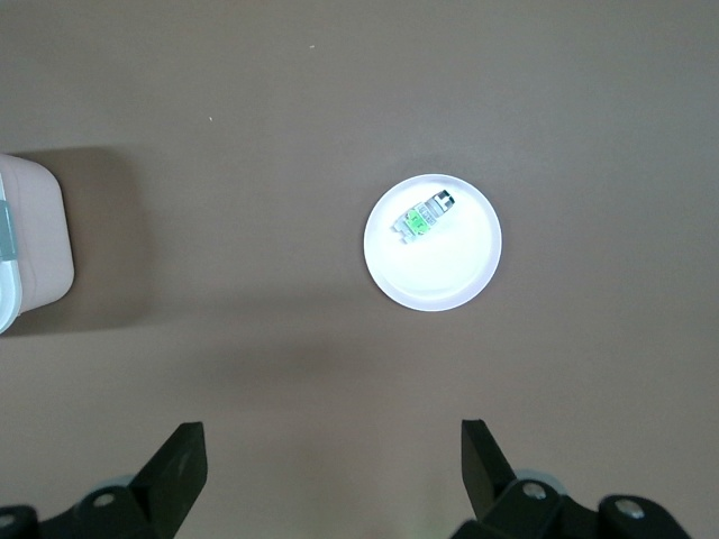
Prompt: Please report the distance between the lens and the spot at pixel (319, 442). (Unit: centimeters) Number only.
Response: 63.9

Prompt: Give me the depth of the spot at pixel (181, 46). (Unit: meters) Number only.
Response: 0.579

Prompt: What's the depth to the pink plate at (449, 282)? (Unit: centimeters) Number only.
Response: 60.2

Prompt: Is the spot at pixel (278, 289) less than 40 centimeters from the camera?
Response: no

